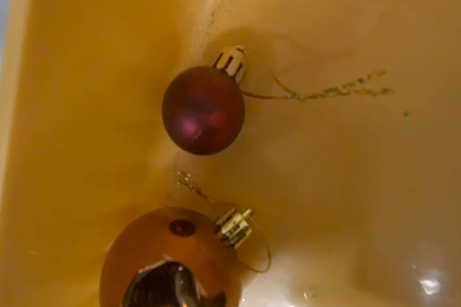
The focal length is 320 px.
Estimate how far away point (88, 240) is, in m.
0.107
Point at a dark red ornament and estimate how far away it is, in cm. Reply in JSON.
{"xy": [202, 110], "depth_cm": 10.0}
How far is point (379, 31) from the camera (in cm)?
10.2
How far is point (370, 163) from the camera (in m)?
0.107
